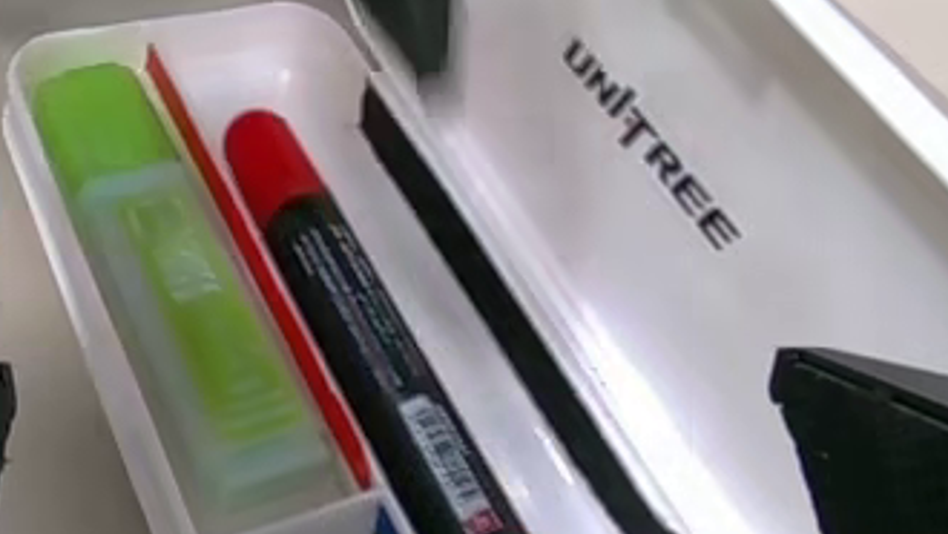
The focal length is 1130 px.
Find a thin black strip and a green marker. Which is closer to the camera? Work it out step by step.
Thin black strip: at (507, 322), depth ~ 25.0 cm
Green marker: at (219, 374), depth ~ 21.6 cm
Comparison: 21.6 < 25.0
Answer: green marker
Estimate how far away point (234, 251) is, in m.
0.241
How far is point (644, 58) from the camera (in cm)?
21.9
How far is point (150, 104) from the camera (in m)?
0.264
